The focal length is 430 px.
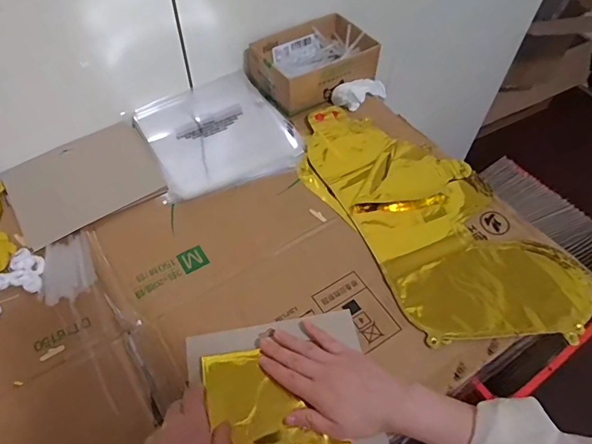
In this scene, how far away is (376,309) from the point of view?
0.523 metres

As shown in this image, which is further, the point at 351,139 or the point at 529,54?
the point at 529,54

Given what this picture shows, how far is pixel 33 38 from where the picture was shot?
60.3 centimetres

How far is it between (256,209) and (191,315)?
17.2 cm

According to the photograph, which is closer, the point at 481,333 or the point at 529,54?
the point at 481,333

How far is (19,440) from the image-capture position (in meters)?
0.421

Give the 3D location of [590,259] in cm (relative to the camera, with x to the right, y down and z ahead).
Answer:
(59.6, 7.6, 91.1)

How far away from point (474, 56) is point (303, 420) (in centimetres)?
126.4

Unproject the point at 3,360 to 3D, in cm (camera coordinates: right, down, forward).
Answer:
(-32.9, 15.6, 46.8)

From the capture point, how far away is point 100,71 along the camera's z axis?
67.5cm

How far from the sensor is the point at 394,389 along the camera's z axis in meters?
0.427

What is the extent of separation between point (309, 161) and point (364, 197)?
10.6cm

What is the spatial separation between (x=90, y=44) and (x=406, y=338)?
0.618 metres

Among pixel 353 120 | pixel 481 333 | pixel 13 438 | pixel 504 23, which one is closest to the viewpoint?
pixel 13 438

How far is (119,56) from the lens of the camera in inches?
26.63

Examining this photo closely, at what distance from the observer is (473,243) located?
0.580m

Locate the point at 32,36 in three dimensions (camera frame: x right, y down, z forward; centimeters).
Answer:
(-37.7, -26.5, 60.1)

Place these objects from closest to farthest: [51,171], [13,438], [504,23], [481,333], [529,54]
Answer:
[13,438] → [481,333] → [51,171] → [504,23] → [529,54]

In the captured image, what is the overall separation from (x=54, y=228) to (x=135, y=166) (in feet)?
0.474

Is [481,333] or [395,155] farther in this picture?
[395,155]

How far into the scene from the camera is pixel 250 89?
76.3 cm

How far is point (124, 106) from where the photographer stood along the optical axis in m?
0.714

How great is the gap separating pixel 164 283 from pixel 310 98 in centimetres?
37.8
